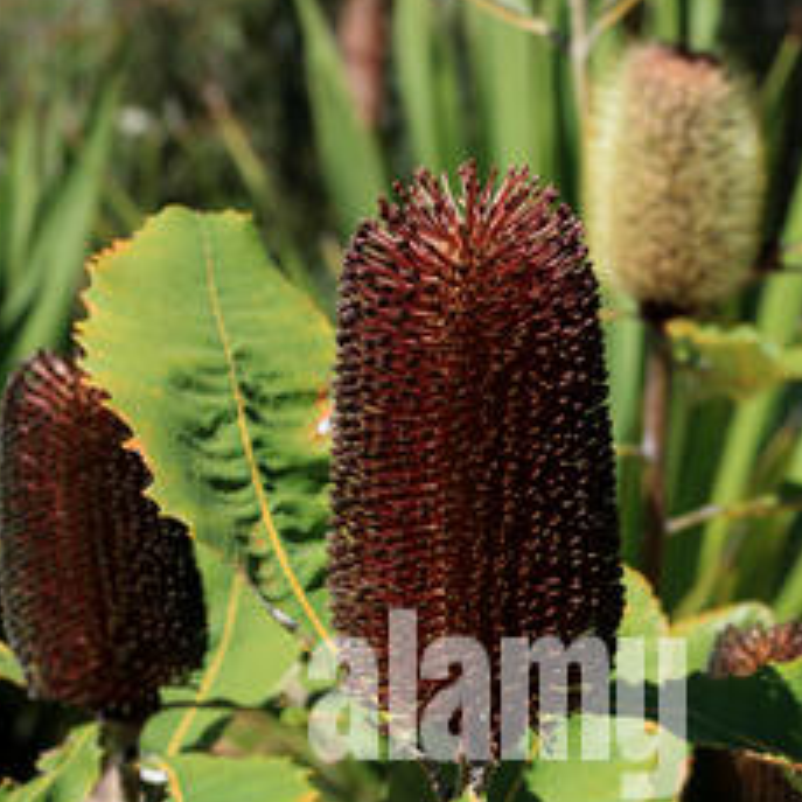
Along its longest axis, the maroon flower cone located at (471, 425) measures 132 millimetres.
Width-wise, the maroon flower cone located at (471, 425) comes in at 64 millimetres.
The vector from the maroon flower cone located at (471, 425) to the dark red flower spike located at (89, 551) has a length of 150 millimetres.
